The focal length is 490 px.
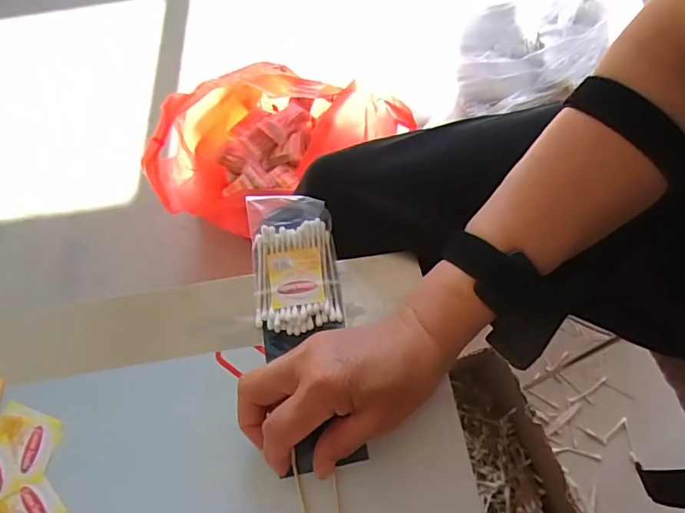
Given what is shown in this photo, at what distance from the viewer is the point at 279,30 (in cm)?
145.5

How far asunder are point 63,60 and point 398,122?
121.7cm

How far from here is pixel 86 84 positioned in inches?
61.61

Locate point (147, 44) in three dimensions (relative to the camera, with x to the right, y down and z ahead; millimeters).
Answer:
(-558, -608, 1393)

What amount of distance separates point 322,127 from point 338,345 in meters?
0.618

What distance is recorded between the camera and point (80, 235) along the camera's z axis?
92.6 centimetres

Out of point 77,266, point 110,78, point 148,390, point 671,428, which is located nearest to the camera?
point 148,390

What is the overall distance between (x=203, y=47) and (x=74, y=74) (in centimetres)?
44.0

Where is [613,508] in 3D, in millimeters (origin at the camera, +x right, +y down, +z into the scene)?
(386, 358, 691)

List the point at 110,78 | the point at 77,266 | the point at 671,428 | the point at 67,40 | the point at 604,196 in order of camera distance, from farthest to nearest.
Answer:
1. the point at 110,78
2. the point at 67,40
3. the point at 77,266
4. the point at 671,428
5. the point at 604,196

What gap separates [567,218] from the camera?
10.81 inches

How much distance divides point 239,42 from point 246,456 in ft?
4.596

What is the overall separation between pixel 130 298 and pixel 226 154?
0.573 meters

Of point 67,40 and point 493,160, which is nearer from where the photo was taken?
point 493,160

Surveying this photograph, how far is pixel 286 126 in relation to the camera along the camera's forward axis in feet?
2.936

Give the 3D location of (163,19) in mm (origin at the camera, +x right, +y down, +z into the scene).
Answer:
(-481, -636, 1305)

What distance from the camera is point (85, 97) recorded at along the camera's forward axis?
162.1cm

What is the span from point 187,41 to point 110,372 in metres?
1.294

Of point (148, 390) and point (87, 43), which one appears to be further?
point (87, 43)

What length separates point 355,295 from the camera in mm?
365

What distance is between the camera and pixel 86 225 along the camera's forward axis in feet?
3.072

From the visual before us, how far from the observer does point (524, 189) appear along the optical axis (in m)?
0.286
